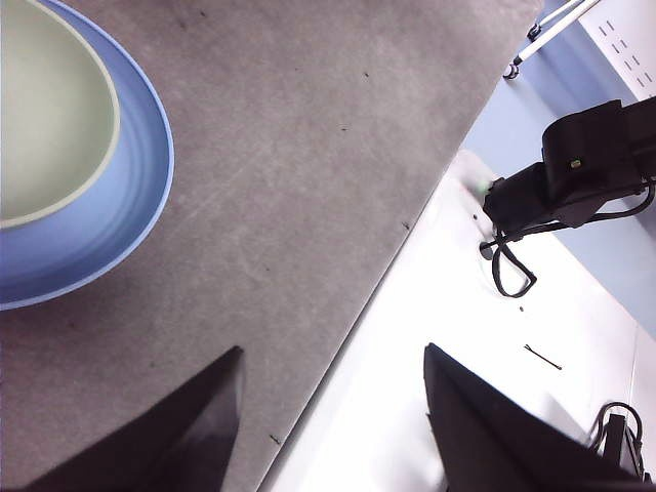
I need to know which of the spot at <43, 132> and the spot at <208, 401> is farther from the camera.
the spot at <43, 132>
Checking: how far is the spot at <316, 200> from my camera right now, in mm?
382 millimeters
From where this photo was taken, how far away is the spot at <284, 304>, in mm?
337 millimeters
